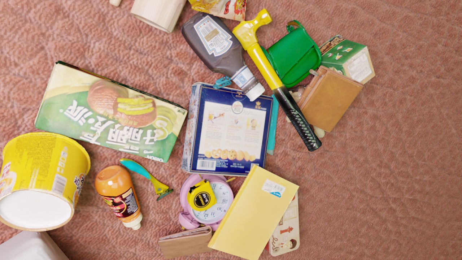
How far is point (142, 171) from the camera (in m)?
0.66
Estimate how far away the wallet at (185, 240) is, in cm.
73.2
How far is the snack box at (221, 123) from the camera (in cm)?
70.8
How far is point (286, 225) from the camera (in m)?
0.79
